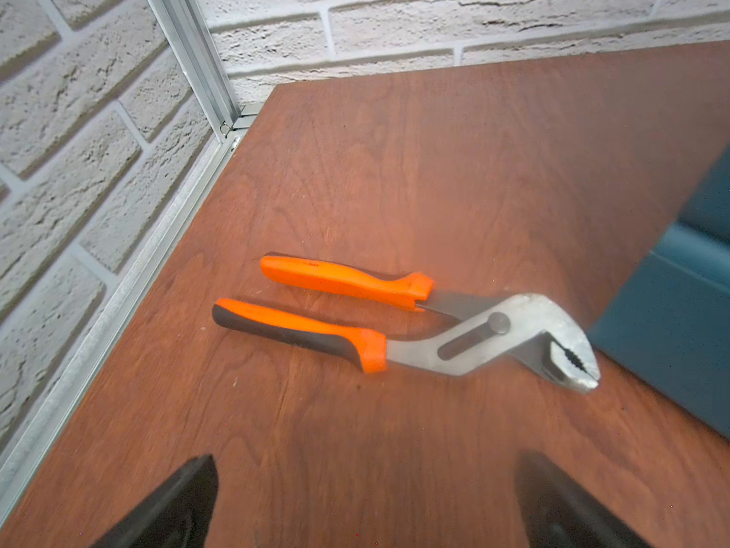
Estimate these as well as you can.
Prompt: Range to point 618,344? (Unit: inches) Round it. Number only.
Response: 6

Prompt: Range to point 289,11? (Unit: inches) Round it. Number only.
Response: 14

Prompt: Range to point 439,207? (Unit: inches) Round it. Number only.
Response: 9

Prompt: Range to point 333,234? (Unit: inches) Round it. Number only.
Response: 10

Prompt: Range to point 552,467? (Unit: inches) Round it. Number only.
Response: 3

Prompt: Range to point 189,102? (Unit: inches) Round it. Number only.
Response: 15

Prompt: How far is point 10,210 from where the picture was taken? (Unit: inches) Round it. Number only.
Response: 9

